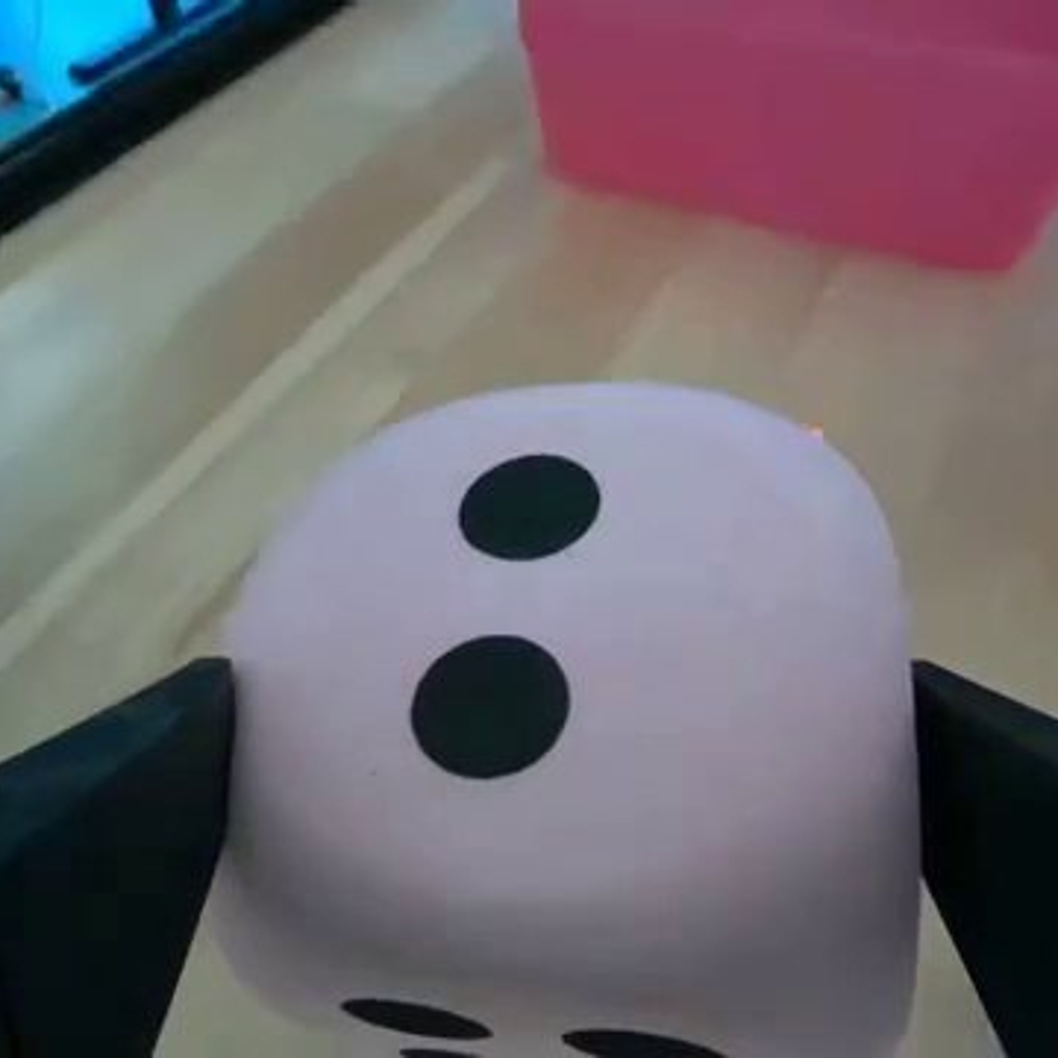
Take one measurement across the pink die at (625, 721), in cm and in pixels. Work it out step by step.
Actual size ~ 6.7 cm
Opposite edges: (239, 721), (912, 721)
Apparent size = 912 - 239 = 673 px
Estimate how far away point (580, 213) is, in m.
0.332
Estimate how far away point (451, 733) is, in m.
0.091
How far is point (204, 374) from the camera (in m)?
0.290
